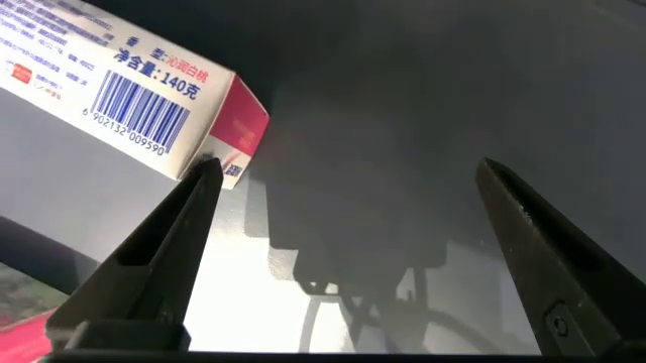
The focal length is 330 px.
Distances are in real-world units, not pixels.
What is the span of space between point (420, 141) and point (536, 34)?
0.084 metres

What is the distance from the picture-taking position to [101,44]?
111mm

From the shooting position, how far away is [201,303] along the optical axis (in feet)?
0.554

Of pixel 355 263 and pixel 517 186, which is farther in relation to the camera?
pixel 355 263

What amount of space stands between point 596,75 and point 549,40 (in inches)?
1.18

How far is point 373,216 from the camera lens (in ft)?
0.559

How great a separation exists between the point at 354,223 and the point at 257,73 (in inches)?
3.71

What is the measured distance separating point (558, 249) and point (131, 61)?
0.138 meters

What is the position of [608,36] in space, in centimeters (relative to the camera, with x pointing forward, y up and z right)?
(17.2, 7.6, 15.0)

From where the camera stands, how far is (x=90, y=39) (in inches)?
4.40

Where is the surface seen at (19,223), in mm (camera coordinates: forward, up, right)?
(172, -23, -160)

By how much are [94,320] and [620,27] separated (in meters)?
0.252

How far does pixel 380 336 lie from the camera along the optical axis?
168 millimetres

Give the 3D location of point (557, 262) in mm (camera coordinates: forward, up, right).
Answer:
(77, -19, 55)

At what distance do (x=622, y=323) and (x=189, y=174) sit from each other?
11.5 centimetres

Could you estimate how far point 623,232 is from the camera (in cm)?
16.9

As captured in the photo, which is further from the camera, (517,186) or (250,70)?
(250,70)

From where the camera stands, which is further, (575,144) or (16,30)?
(575,144)

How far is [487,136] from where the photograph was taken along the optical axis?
0.171 meters

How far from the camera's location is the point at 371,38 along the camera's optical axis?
17.4 centimetres

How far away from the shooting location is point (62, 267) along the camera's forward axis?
0.170 metres
